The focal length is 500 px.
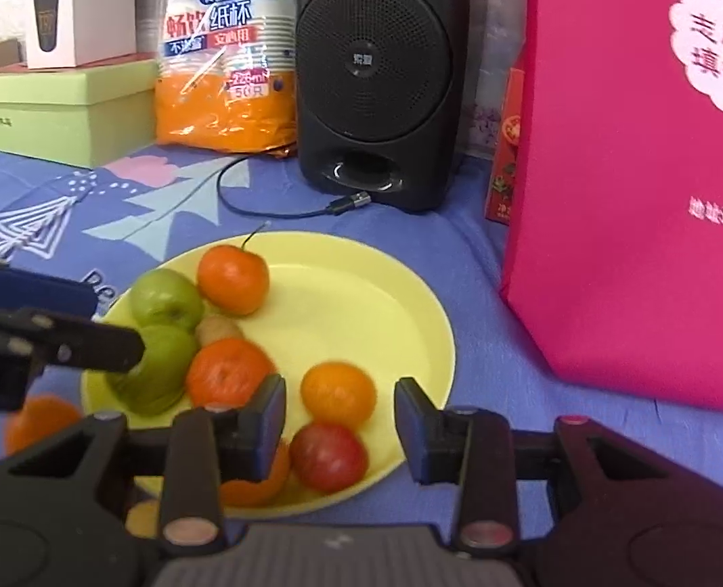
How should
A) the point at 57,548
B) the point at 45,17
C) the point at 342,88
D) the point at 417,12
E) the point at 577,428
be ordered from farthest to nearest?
the point at 45,17, the point at 342,88, the point at 417,12, the point at 577,428, the point at 57,548

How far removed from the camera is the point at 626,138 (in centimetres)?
20.9

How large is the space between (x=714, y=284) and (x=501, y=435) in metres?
0.20

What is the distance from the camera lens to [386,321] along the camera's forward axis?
0.28 metres

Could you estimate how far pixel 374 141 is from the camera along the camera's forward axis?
34.4 cm

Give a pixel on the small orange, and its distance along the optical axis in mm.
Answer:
(336, 388), 206 mm

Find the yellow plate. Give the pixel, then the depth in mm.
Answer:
(398, 305), 280 mm

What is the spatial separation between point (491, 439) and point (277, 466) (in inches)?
4.34

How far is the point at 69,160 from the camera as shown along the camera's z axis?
1.377ft

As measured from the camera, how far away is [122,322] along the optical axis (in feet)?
0.83

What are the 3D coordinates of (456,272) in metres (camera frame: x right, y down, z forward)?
(0.058, -0.013, 0.304)

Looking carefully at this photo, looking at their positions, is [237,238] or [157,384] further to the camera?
[237,238]

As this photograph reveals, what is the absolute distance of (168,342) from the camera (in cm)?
22.1

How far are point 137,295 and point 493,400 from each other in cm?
18.6

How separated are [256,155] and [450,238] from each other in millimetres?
203

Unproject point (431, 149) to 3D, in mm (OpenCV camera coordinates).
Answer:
(49, -99, 335)

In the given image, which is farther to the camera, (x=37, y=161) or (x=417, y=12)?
(x=37, y=161)

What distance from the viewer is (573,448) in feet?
0.26

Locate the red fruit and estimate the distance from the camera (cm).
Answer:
[329,457], 18.4 cm

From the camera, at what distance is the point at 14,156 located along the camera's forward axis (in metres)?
0.45
